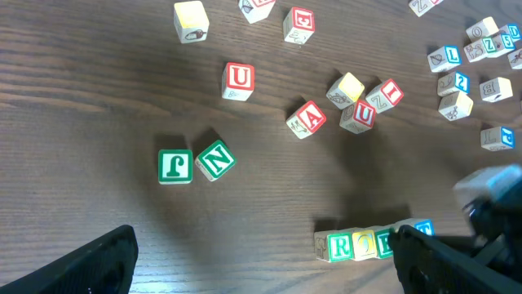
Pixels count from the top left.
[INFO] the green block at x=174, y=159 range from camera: 24.9 centimetres.
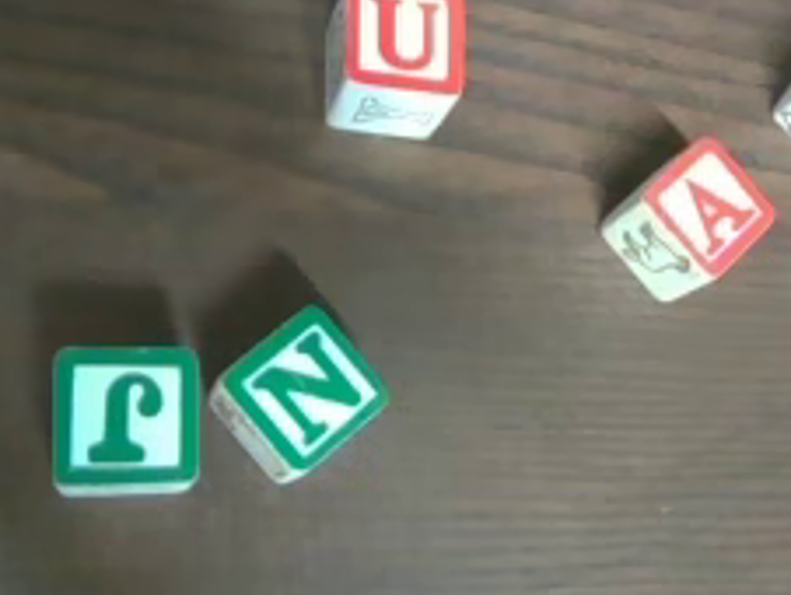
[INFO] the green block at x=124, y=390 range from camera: 24.9 centimetres.
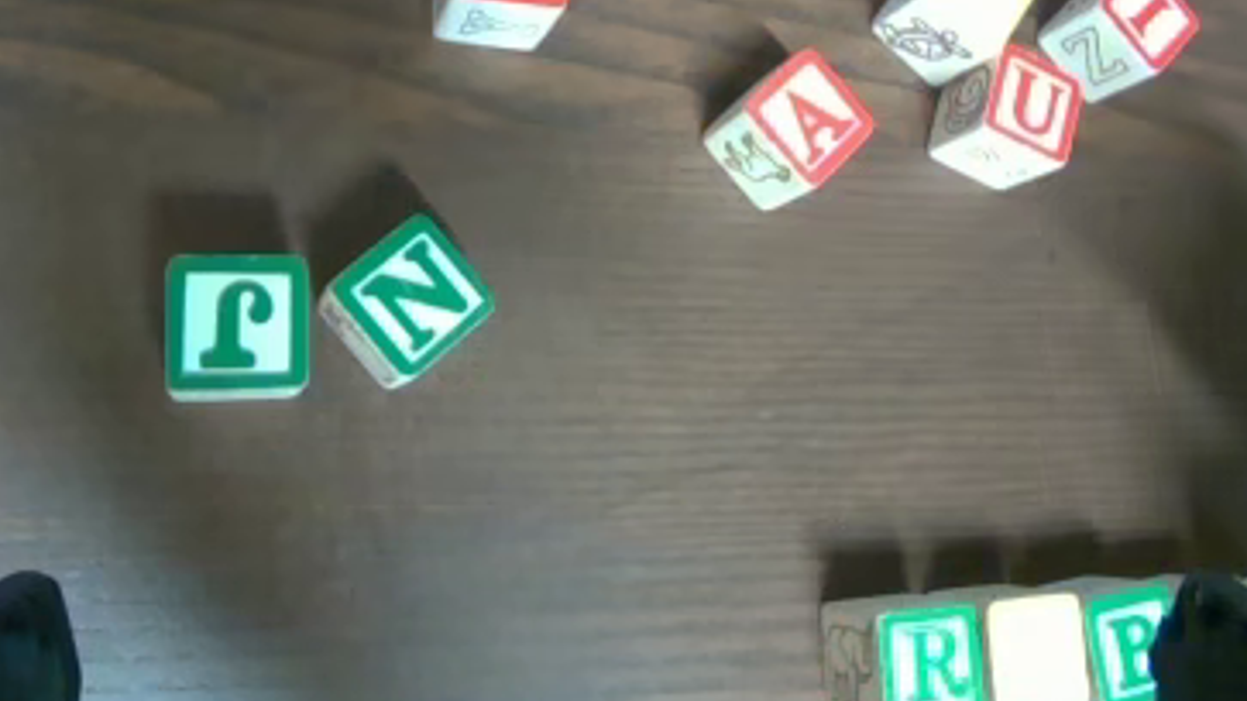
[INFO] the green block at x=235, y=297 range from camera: 24.9 centimetres.
